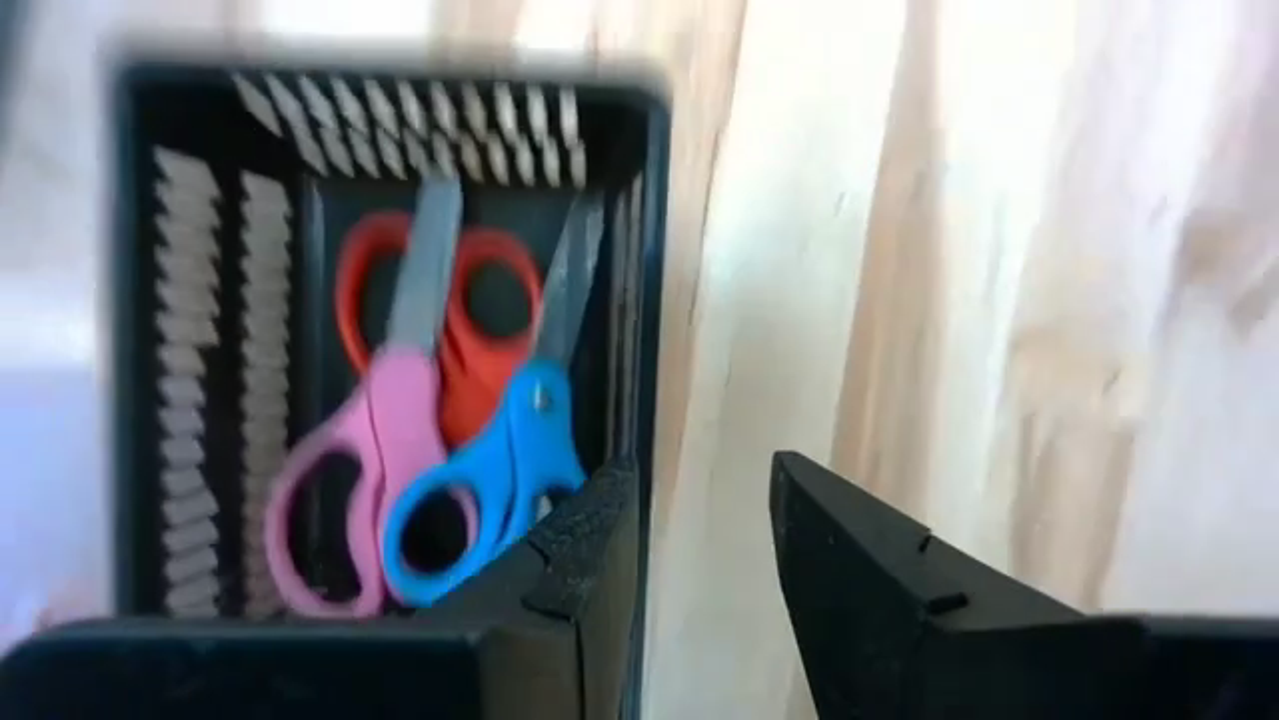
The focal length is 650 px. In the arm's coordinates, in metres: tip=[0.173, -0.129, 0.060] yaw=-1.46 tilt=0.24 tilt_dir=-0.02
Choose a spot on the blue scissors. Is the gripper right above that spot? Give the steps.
Blue scissors: pixel (516, 467)
Going straight down, the gripper lands at: (674, 405)
Error right in the picture ≈ -0.041 m
Error up in the picture ≈ -0.012 m
Picture right, in the arm's axes = (cos(yaw), sin(yaw)) = (cos(-1.46), sin(-1.46)) = (0.111, -0.994)
Picture up, in the arm's axes = (-sin(yaw), cos(yaw)) = (0.994, 0.111)
Move = error right · picture right + error up · picture up = -0.041 · (0.111, -0.994) + (-0.012) · (0.994, 0.111) = (-0.016, 0.039) m
Target = tip + move = (0.173, -0.129) + (-0.016, 0.039) = (0.157, -0.090) m
Length of the move = √((-0.016)² + 0.039²) = 0.042 m
Lined up (within 0.02 m)? 0.042 ≥ 0.02, so no
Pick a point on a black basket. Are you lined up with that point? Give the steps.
Black basket: pixel (254, 139)
Going straight down, the gripper lands at: (674, 405)
Error right in the picture ≈ -0.100 m
Error up in the picture ≈ 0.067 m
Picture right, in the arm's axes = (cos(yaw), sin(yaw)) = (cos(-1.46), sin(-1.46)) = (0.111, -0.994)
Picture up, in the arm's axes = (-sin(yaw), cos(yaw)) = (0.994, 0.111)
Move = error right · picture right + error up · picture up = -0.100 · (0.111, -0.994) + 0.067 · (0.994, 0.111) = (0.055, 0.107) m
Target = tip + move = (0.173, -0.129) + (0.055, 0.107) = (0.228, -0.022) m
Length of the move = √(0.055² + 0.107²) = 0.120 m
Lined up (within 0.02 m)? 0.120 ≥ 0.02, so no
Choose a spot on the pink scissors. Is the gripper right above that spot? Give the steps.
Pink scissors: pixel (384, 427)
Going straight down, the gripper lands at: (674, 405)
Error right in the picture ≈ -0.075 m
Error up in the picture ≈ -0.002 m
Picture right, in the arm's axes = (cos(yaw), sin(yaw)) = (cos(-1.46), sin(-1.46)) = (0.111, -0.994)
Picture up, in the arm's axes = (-sin(yaw), cos(yaw)) = (0.994, 0.111)
Move = error right · picture right + error up · picture up = -0.075 · (0.111, -0.994) + (-0.002) · (0.994, 0.111) = (-0.010, 0.074) m
Target = tip + move = (0.173, -0.129) + (-0.010, 0.074) = (0.163, -0.055) m
Length of the move = √((-0.010)² + 0.074²) = 0.075 m
Lined up (within 0.02 m)? 0.075 ≥ 0.02, so no
